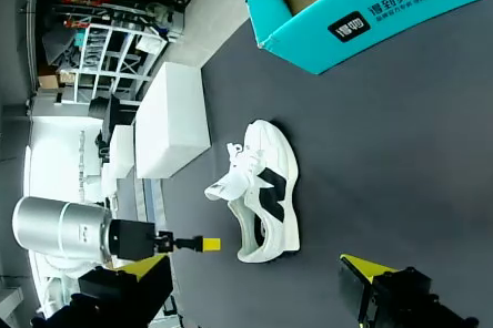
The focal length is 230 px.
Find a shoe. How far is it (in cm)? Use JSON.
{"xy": [257, 186], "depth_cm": 42.9}
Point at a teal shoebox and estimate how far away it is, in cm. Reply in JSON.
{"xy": [294, 39], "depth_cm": 30.7}
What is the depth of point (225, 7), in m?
1.99
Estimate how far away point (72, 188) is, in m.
3.50
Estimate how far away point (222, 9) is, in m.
2.04
